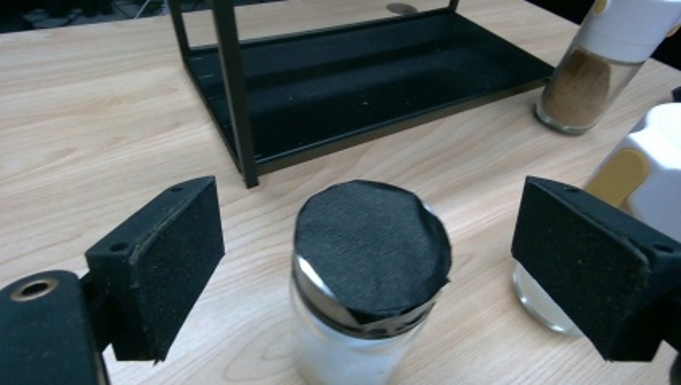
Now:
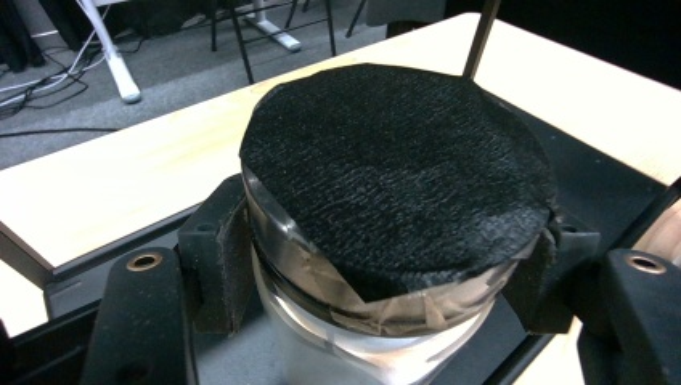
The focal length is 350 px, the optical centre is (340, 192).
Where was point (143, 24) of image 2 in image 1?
out of view
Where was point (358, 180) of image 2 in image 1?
moved
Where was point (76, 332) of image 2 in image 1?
on the gripper
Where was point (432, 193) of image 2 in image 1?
moved
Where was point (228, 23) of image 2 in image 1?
out of view
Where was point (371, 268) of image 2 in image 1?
on the gripper
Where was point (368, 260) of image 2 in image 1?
on the gripper
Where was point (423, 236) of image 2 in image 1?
on the gripper
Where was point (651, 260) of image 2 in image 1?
on the gripper
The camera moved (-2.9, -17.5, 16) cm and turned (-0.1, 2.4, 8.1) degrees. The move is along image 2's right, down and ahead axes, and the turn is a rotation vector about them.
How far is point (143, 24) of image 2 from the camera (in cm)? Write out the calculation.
Match in image 1: out of view, so can't triangulate
Estimated depth ≈ 180.1 cm
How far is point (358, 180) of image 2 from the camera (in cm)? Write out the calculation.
Match in image 1: it moved, so can't triangulate
Estimated depth ≈ 6.2 cm
